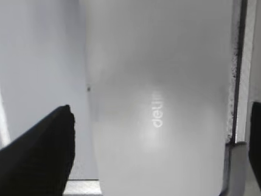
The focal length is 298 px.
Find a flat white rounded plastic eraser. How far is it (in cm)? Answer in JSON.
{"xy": [157, 73], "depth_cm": 13.3}
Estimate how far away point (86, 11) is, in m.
0.13
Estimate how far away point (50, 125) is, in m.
0.10
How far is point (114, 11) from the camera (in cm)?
12.5
